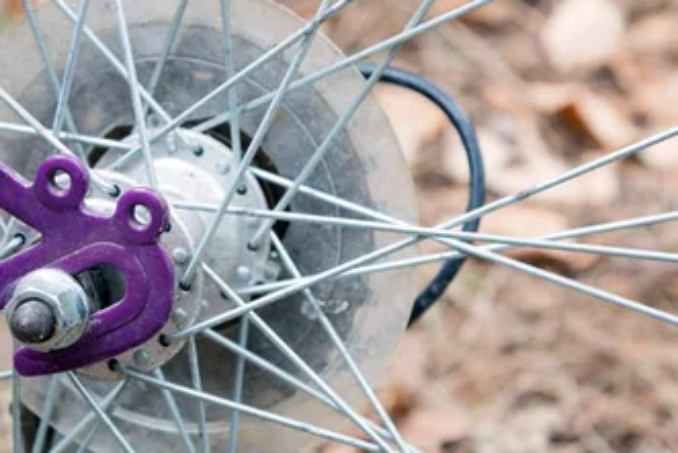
(1) What's the spatial distance between the hex nut at 56,302 and the metal spoke at 566,175?
(a) 24.7 centimeters
(b) 91.3 centimeters
(c) 47.5 centimeters
(d) 12.8 centimeters
Solution: (d) 12.8 centimeters
